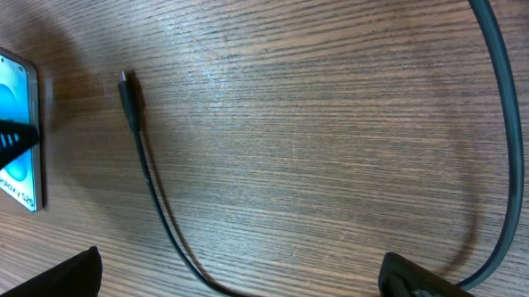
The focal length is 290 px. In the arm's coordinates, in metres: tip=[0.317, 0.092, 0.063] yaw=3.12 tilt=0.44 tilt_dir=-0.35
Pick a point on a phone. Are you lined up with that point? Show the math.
Phone: at (5, 87)
Spot straight below the gripper: (297, 186)
Error right in the picture ≈ -0.255 m
Error up in the picture ≈ 0.048 m
Picture right, in the arm's axes = (cos(yaw), sin(yaw)) = (cos(3.12), sin(3.12)) = (-1.000, 0.022)
Picture up, in the arm's axes = (-sin(yaw), cos(yaw)) = (-0.022, -1.000)
Move = error right · picture right + error up · picture up = -0.255 · (-1.000, 0.022) + 0.048 · (-0.022, -1.000) = (0.254, -0.054) m
Goal = tip + move = (0.317, 0.092) + (0.254, -0.054) = (0.571, 0.038) m
Length of the move = √(0.254² + (-0.054)²) = 0.260 m
Lined up (within 0.02 m)? 0.260 ≥ 0.02, so no
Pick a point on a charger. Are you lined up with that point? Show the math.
Charger: at (150, 188)
Spot straight below the gripper: (297, 186)
Error right in the picture ≈ -0.107 m
Error up in the picture ≈ -0.020 m
Picture right, in the arm's axes = (cos(yaw), sin(yaw)) = (cos(3.12), sin(3.12)) = (-1.000, 0.022)
Picture up, in the arm's axes = (-sin(yaw), cos(yaw)) = (-0.022, -1.000)
Move = error right · picture right + error up · picture up = -0.107 · (-1.000, 0.022) + (-0.020) · (-0.022, -1.000) = (0.107, 0.018) m
Goal = tip + move = (0.317, 0.092) + (0.107, 0.018) = (0.424, 0.110) m
Length of the move = √(0.107² + 0.018²) = 0.109 m
Lined up (within 0.02 m)? 0.109 ≥ 0.02, so no
